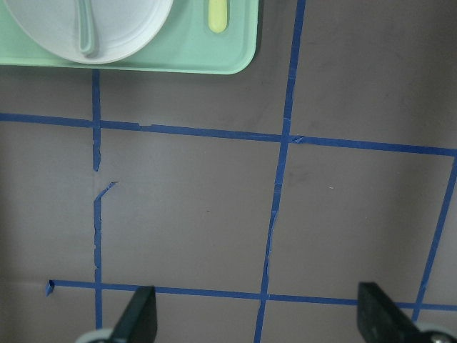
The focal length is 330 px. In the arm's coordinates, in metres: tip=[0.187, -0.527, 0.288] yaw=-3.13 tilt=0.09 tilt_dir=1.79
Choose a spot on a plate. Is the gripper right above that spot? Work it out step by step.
Plate: pixel (126, 24)
Going straight down, the gripper lands at: (236, 173)
Gap right in the image: about -0.128 m
Gap up in the image: about 0.187 m
Image right, in the arm's axes = (cos(yaw), sin(yaw)) = (cos(-3.13), sin(-3.13)) = (-1.000, -0.012)
Image up, in the arm's axes = (-sin(yaw), cos(yaw)) = (0.012, -1.000)
Move = gap right * image right + gap up * image up = -0.128 * (-1.000, -0.012) + 0.187 * (0.012, -1.000) = (0.130, -0.185) m
Target = tip + move = (0.187, -0.527) + (0.130, -0.185) = (0.317, -0.712) m
Length of the move = sqrt(0.130^2 + (-0.185)^2) = 0.226 m
Lined up (within 0.02 m)? 0.226 >= 0.02, so no
